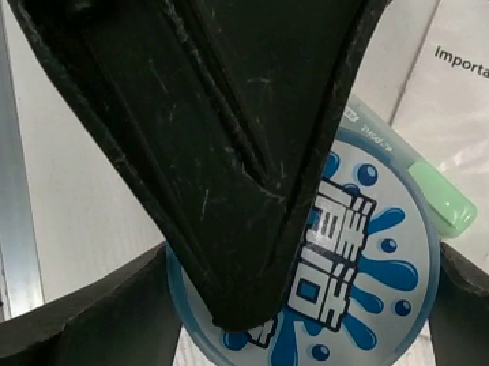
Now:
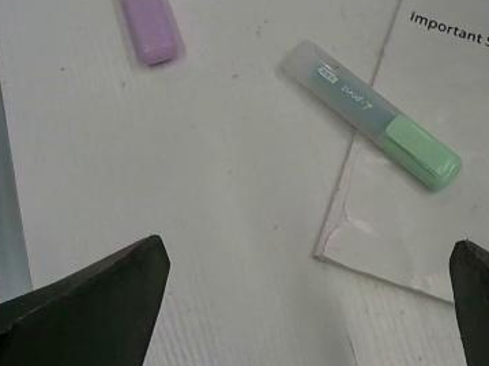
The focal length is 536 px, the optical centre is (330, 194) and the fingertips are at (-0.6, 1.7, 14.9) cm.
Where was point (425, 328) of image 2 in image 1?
out of view
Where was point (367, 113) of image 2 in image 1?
[386, 155]
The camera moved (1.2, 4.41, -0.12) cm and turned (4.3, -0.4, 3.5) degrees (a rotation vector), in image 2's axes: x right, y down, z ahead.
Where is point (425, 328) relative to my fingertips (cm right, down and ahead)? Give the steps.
Same point in image 1: out of view, so can't triangulate
Depth: about 28.8 cm
Right of the camera = (x - centre x) * depth / focal length = (425 - 330) * 28.8 / 536 = 5.1 cm
Down from the camera = (y - centre y) * depth / focal length = (328 - 194) * 28.8 / 536 = 7.2 cm
Offset = (right, down, depth) - fingertips = (5.1, 7.2, 28.8) - (-0.6, 1.7, 14.9) = (5.7, 5.5, 13.9) cm
Would closing now pinch that exact spot? no
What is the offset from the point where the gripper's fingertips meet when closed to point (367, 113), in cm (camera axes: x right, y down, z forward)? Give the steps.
Same point in image 1: (386, 155)
Lens distortion: small
Without the rotation = (386, 155) rotated by (-4.3, 0.4, -3.5) degrees = (388, 192)
Parallax in y = 192 - 113 = 79 px
Pixels from centre = 192 - 194 = -2 px
Depth = (focal length * move down - pixels from centre * move ahead) / parallax = (536 * 4.41 - (-2) * (-0.12)) / 79 = (2363.76 - 0.24) / 79 = 2363.52 / 79 = 29.9 cm
Right of the camera = (x - centre x) * depth / focal length = (367 - 330) * 29.9 / 536 = 2.1 cm
Down from the camera = (y - centre y) * depth / focal length = (113 - 194) * 29.9 / 536 = -4.5 cm
Offset = (right, down, depth) - fingertips = (2.1, -4.5, 29.9) - (-0.6, 1.7, 14.9) = (2.7, -6.2, 15.0) cm
Would closing now pinch that exact spot? no
